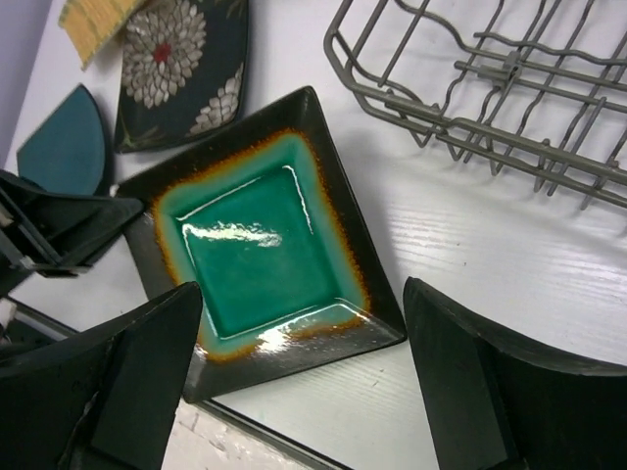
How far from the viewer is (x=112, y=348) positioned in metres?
0.086

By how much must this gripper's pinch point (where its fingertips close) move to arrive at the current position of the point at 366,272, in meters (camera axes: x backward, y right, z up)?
(-0.136, 0.043, -0.006)

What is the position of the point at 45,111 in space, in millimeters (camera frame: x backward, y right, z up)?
(-593, -419, 197)

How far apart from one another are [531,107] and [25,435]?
311mm

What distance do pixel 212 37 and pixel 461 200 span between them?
1.108ft

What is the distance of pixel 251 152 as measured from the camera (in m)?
0.318

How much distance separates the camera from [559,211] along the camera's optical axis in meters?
0.257

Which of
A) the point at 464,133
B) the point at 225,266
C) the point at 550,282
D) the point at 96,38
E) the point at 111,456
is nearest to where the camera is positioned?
the point at 111,456

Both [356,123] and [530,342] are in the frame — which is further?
[356,123]

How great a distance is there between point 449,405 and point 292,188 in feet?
0.768

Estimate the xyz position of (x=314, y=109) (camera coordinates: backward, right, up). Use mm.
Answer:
(-294, 0, 98)

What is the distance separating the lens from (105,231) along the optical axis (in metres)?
0.333

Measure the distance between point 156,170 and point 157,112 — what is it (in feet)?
0.533

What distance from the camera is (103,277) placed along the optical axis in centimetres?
46.2

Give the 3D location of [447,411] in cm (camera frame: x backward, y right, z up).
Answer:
(-10.3, 3.5, -4.7)

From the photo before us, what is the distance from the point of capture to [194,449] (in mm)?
358

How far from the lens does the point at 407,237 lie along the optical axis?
0.302 m

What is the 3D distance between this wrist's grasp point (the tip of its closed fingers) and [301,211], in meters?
0.167

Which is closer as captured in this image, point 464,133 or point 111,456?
point 111,456

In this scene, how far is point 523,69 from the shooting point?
0.279m

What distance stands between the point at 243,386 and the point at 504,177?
0.843ft

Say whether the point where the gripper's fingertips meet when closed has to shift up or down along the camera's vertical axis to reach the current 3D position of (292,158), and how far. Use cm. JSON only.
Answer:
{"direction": "up", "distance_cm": 8.3}

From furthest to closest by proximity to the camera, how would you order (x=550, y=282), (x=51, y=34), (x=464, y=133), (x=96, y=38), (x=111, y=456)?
1. (x=51, y=34)
2. (x=96, y=38)
3. (x=464, y=133)
4. (x=550, y=282)
5. (x=111, y=456)

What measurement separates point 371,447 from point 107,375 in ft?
0.843

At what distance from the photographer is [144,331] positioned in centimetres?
10.0

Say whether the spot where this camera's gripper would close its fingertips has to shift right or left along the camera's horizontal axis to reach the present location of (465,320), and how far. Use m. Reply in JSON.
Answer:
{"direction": "right", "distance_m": 0.044}

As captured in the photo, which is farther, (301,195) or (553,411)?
(301,195)
